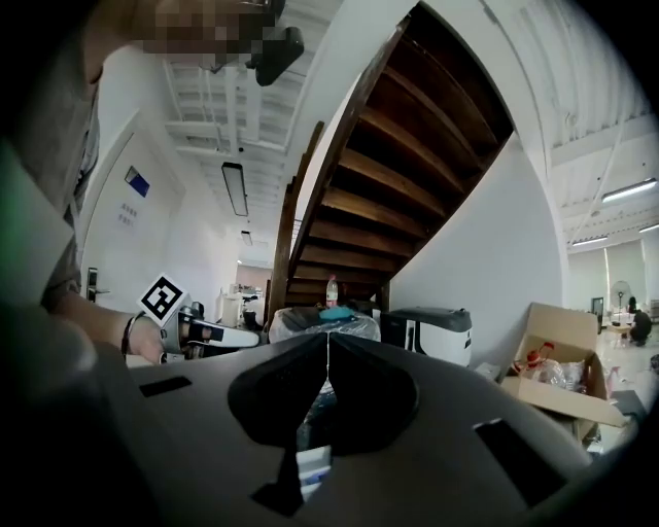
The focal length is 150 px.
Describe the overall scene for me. It's a fisheye view of a white-walled indoor space with a dark wooden staircase seen from below. Black gripper jaws are in the foreground, with a bagged bin behind them and an open cardboard box to the right. On the left a person's hand is holding a device with a black-and-white square marker.
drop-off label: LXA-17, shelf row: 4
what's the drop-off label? LXA-17
Tell me the distance between the camera and the spot at pixel (440, 345). (in meters) Answer in a sentence. It's 0.81 m away.
How far off is the spot at pixel (410, 260) from whoever took this picture (meters)? Answer in a sentence. I'd estimate 1.66 m.
Can you see whether the wooden staircase at (412, 197) or the spot at pixel (223, 187) is farther from the camera? Answer in a sentence. The spot at pixel (223, 187) is the more distant one.
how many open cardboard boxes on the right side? There is one open cardboard box.
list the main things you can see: A wooden staircase, a white door, a person's arm, a black-and-white marker, a plastic bottle, a bagged bin, a cardboard box, ceiling lights and black gripper jaws.
how much further back is the spot at pixel (219, 267) compared to the spot at pixel (330, 262)
(in meters) Answer in a sentence. My estimate is 1.70 m.
